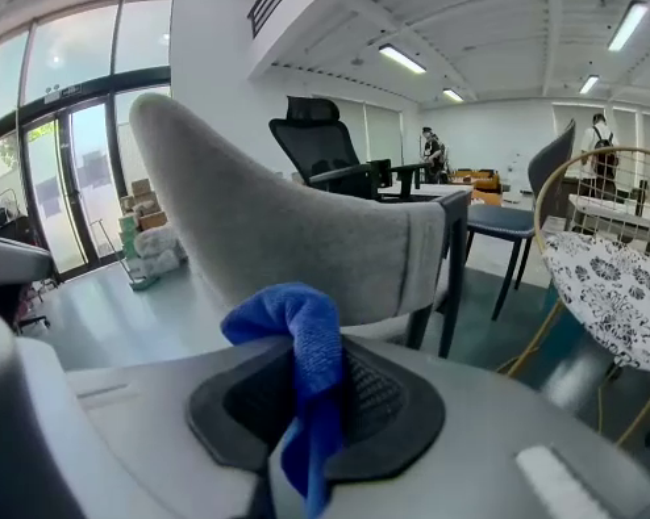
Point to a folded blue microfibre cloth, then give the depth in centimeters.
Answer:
(300,330), 8.8 centimeters

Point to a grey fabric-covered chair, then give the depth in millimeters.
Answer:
(280, 234), 145 millimeters

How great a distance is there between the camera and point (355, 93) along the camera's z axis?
346.2 centimetres

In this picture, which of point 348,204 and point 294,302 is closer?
point 294,302

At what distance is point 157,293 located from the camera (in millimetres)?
1350

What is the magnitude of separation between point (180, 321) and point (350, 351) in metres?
1.364

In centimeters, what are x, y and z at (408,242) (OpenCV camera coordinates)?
(7.2, -1.4, 16.3)

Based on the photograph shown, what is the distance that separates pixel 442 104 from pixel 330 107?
573.8cm

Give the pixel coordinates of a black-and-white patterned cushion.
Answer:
(628, 298)

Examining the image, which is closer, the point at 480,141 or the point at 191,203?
the point at 191,203

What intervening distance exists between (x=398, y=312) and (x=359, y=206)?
0.112 m

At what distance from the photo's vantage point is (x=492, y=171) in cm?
403.5

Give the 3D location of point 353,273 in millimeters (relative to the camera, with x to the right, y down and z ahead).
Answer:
(23, 12, 162)

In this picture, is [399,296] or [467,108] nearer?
[399,296]

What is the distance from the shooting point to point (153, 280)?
59.85 inches

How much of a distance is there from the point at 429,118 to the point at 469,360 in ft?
21.551

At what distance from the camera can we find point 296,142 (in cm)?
86.9

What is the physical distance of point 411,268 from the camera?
17.3cm

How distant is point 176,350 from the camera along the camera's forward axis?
84.2 cm

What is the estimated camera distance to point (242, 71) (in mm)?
2150
